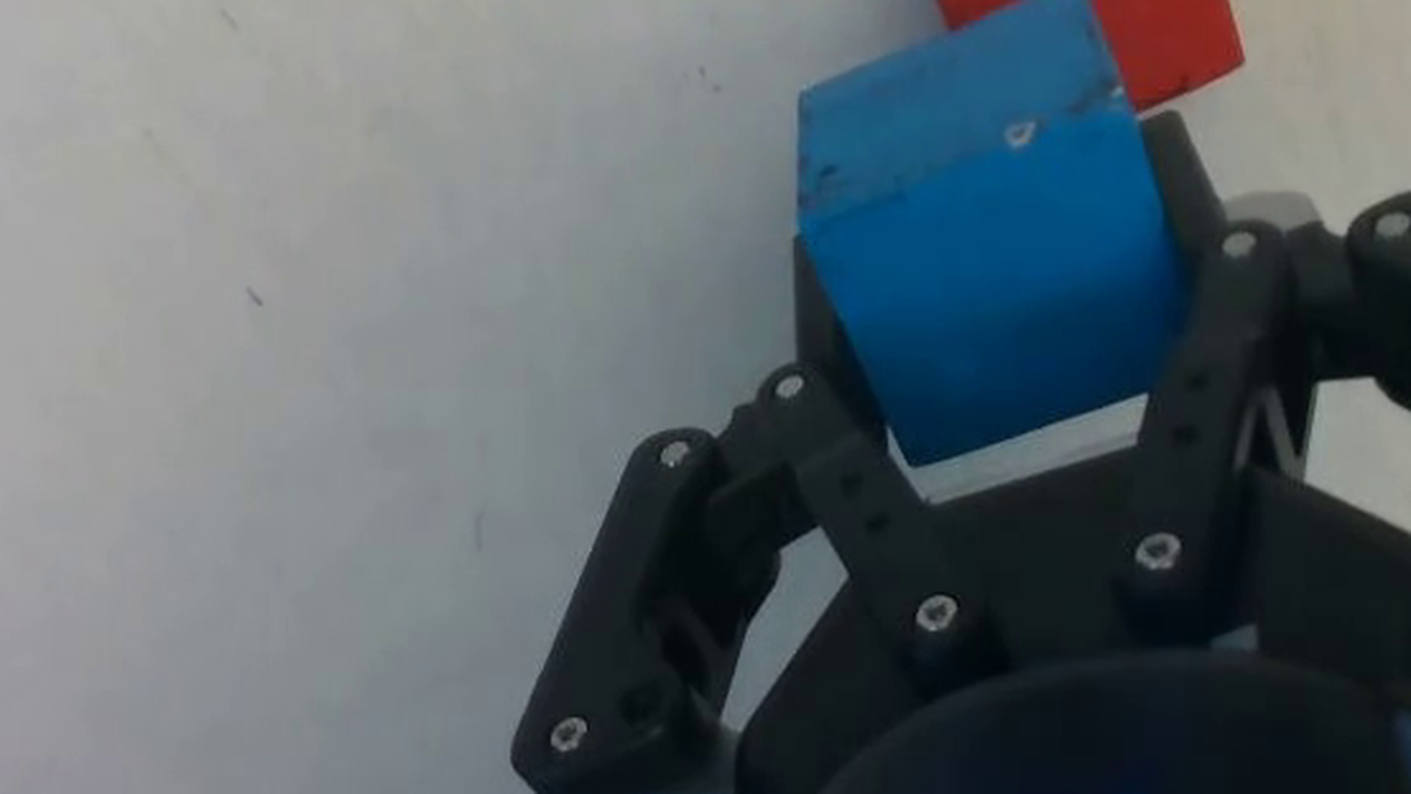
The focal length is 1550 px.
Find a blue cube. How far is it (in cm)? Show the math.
Position in the image: (996, 261)
Edges: (828, 295), (1149, 170)
Apparent size = √((1149 - 828)² + (295 - 170)²) = 344 px
Actual size ≈ 4.4 cm
Depth = focal length × actual size / apparent size = 1550 × 4.4 / 344 = 19.8 cm
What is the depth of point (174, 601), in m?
0.44
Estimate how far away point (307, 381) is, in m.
0.40
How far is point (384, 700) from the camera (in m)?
0.46
